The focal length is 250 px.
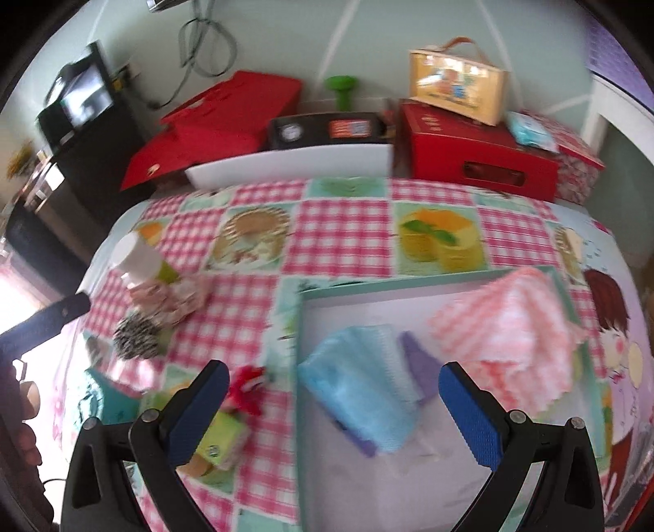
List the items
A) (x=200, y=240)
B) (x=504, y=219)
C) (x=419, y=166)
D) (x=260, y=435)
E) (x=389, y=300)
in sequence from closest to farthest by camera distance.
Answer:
(x=260, y=435) < (x=389, y=300) < (x=504, y=219) < (x=200, y=240) < (x=419, y=166)

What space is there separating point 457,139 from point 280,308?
0.404 metres

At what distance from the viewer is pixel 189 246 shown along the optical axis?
0.336 metres

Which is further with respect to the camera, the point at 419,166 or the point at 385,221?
the point at 419,166

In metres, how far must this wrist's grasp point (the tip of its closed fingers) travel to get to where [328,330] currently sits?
0.108

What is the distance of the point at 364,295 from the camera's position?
23.8 cm

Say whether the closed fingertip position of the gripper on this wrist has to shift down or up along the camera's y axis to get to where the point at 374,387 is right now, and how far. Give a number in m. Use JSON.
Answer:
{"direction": "down", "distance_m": 0.033}

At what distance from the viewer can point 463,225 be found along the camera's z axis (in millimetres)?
285

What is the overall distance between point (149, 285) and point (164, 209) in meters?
0.265

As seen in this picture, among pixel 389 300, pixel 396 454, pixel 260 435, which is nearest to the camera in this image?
pixel 396 454

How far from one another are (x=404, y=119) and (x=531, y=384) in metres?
0.524

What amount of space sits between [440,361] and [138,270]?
1.078ft

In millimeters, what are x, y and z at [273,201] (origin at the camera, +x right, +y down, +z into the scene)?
(-86, -130, 352)

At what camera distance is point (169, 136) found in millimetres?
474

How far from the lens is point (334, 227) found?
309mm

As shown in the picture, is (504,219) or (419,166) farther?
(419,166)

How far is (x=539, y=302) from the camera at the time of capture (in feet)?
0.520

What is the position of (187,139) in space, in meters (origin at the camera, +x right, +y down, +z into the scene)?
(-0.290, -0.298, 0.377)

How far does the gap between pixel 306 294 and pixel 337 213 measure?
0.140 metres

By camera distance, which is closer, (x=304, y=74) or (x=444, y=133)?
(x=444, y=133)

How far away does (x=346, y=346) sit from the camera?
18.4cm

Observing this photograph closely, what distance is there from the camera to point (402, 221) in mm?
300

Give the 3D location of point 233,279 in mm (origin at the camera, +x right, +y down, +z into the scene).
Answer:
(-120, -11, 291)

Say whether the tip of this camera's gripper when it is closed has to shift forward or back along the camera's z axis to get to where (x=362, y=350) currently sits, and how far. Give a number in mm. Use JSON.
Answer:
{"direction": "forward", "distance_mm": 54}

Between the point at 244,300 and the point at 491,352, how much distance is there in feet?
0.829

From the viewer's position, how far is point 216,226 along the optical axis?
346 millimetres

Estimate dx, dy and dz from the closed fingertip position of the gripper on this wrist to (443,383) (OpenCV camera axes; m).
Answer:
(0.049, 0.006, -0.031)
